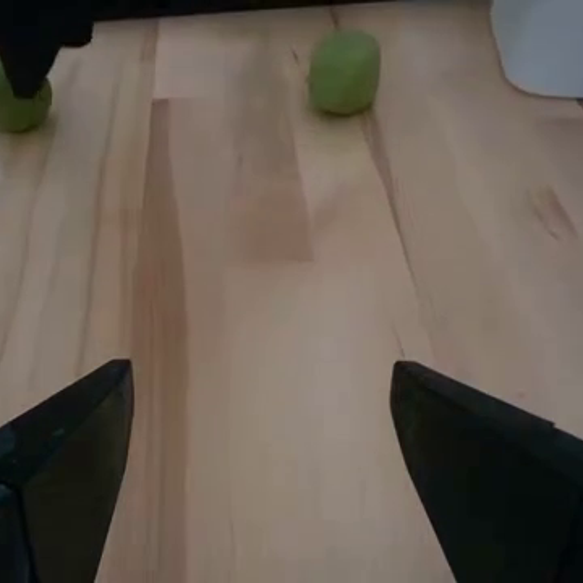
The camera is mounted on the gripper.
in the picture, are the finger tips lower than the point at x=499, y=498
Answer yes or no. No.
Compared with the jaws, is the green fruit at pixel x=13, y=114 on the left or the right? Relative to my fingers, the green fruit at pixel x=13, y=114 is on my left.
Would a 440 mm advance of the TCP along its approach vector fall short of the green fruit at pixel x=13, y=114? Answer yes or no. no
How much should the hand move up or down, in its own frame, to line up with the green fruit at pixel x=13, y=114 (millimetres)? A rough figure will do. In the wrist view, the vertical jog that puts the tool tip in line with the green fruit at pixel x=13, y=114 is 51 mm up.
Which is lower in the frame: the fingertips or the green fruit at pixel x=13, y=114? The fingertips are lower in the frame.
